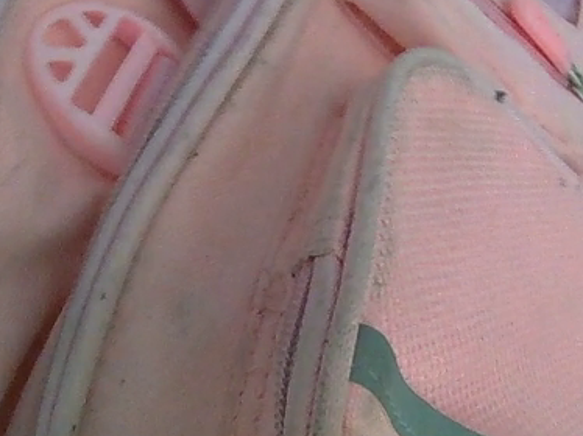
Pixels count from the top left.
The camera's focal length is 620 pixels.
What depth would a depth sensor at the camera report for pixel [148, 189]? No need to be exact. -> 12 cm
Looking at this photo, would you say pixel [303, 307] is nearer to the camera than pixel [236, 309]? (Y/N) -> Y
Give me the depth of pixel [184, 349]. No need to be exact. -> 12 cm
